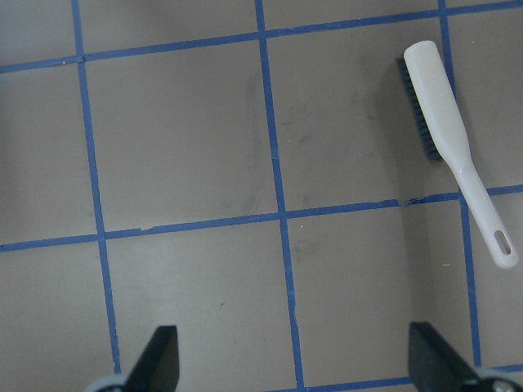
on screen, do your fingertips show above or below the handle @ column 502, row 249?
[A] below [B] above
[A] below

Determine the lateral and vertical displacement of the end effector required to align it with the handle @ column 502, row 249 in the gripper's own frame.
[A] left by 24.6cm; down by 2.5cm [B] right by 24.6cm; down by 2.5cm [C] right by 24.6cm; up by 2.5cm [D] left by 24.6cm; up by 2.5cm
[B] right by 24.6cm; down by 2.5cm

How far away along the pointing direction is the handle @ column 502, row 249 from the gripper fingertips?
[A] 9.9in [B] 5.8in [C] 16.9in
[A] 9.9in

